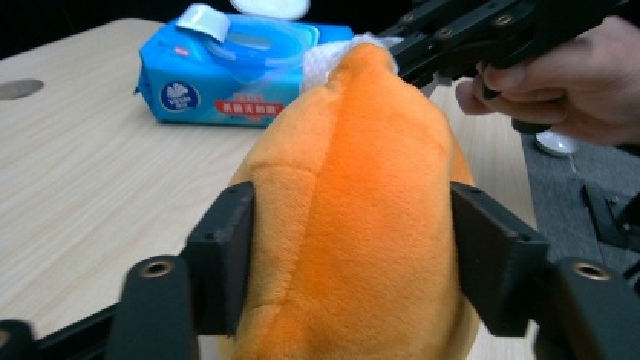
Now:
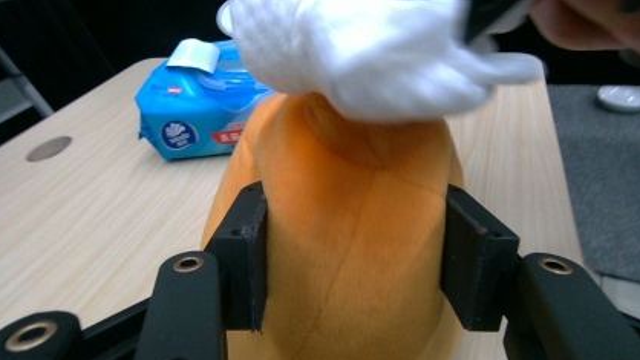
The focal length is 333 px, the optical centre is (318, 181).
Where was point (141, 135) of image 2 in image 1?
[137, 90]
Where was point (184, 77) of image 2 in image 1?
[192, 40]
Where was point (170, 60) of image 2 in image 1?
[180, 20]
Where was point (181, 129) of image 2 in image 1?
[184, 91]
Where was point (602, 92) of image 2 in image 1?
[539, 135]
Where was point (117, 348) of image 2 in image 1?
on the gripper
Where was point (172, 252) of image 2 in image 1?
[167, 209]
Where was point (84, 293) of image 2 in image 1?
[68, 238]
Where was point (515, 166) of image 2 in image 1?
[490, 174]
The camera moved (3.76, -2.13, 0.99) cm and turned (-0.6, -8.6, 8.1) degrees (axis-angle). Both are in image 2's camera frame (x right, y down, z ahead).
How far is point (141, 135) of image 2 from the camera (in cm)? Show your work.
In image 1: (137, 90)
Lens distortion: small
Corrected for the turn = (137, 90) rotated by (0.6, 8.6, -8.1) degrees = (187, 114)
Shift in x = 187 - 141 = 46 px
Pixels from centre = 187 - 318 = -131 px
Depth = (focal length · move right - pixels from centre · move ahead) / shift = (333 · 3.76 - (-131) · 0.99) / 46 = (1252.08 - (-129.69)) / 46 = 1381.77 / 46 = 30.0 cm
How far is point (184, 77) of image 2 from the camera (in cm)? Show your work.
In image 1: (192, 40)
Lens distortion: small
Corrected for the turn = (192, 40) rotated by (0.6, 8.6, -8.1) degrees = (228, 58)
Shift in x = 228 - 184 = 44 px
Pixels from centre = 228 - 318 = -90 px
Depth = (focal length · move right - pixels from centre · move ahead) / shift = (333 · 3.76 - (-90) · 0.99) / 44 = (1252.08 - (-89.1)) / 44 = 1341.18 / 44 = 30.5 cm
